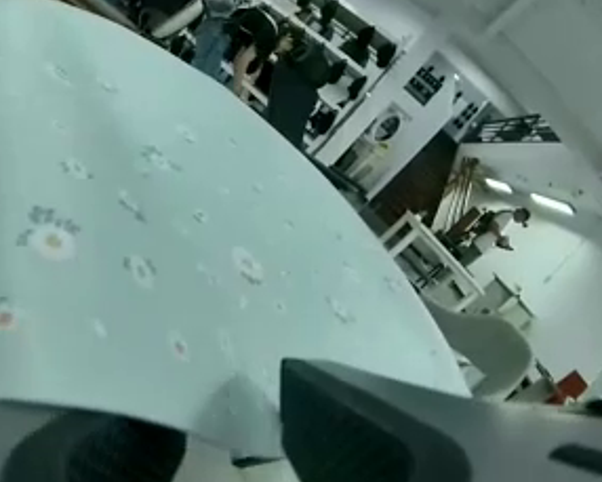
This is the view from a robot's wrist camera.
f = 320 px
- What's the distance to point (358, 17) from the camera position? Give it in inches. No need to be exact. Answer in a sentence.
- Along the camera's viewing axis, point (358, 17) is 104 inches out.
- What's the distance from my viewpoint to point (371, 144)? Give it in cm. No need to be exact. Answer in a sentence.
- Point (371, 144) is at a depth of 546 centimeters.
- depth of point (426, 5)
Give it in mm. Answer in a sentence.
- Relative to the camera, point (426, 5) sits at a depth of 2956 millimeters.
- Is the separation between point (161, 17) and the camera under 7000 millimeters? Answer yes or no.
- yes
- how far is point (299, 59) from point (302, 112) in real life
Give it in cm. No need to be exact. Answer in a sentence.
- The real-world distance between point (302, 112) and point (299, 59) is approximately 31 centimeters.
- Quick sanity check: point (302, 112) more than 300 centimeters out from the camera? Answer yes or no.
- no
